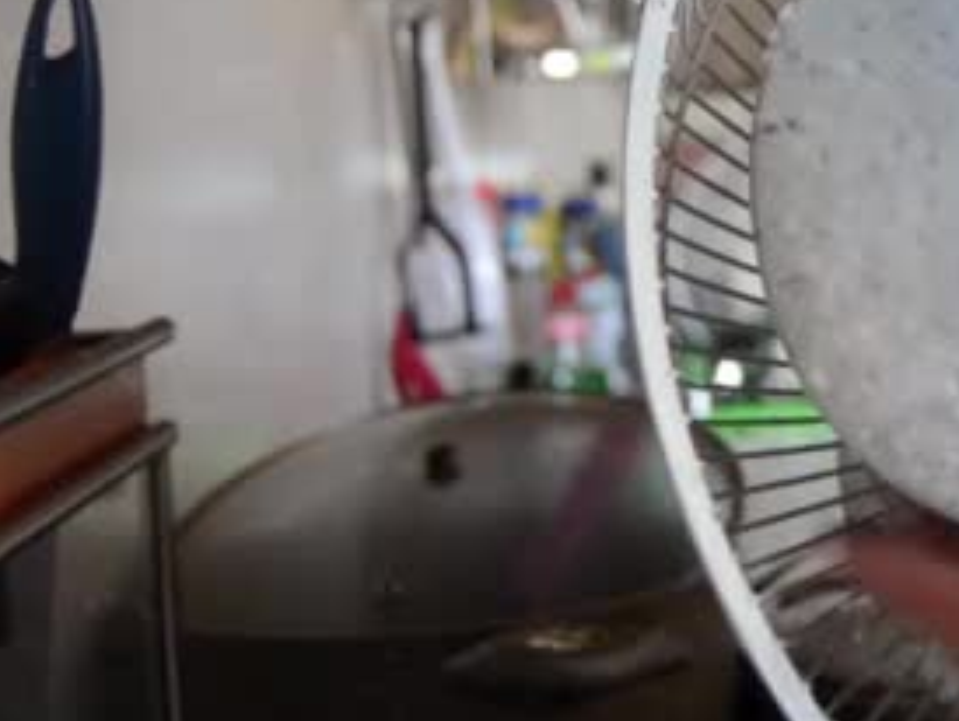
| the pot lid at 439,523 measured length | 267 mm |
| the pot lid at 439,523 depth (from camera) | 1069 mm |
